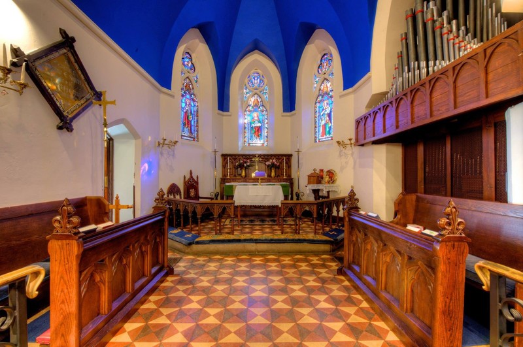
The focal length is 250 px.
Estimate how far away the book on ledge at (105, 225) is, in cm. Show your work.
Edges: (96, 229), (114, 223)
True size ≈ 21.8 cm
Size in the image = √((114 - 96)² + (229 - 223)²) = 19 px
Depth = focal length × true size / size in the image = 250 × 21.8 / 19 = 286.8 cm
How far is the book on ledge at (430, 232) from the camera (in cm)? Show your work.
Edges: (422, 230), (438, 234)
True size ≈ 14.9 cm
Size in the image = √((438 - 422)² + (234 - 230)²) = 16 px
Depth = focal length × true size / size in the image = 250 × 14.9 / 16 = 232.8 cm
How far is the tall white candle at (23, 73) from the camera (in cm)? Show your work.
Edges: (23, 62), (22, 82)
True size ≈ 23.0 cm
Size in the image = √((23 - 22)² + (82 - 62)²) = 20 px
Depth = focal length × true size / size in the image = 250 × 23.0 / 20 = 287.5 cm
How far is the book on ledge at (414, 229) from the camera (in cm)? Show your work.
Edges: (406, 225), (423, 230)
True size ≈ 19.0 cm
Size in the image = √((423 - 406)² + (230 - 225)²) = 18 px
Depth = focal length × true size / size in the image = 250 × 19.0 / 18 = 263.9 cm
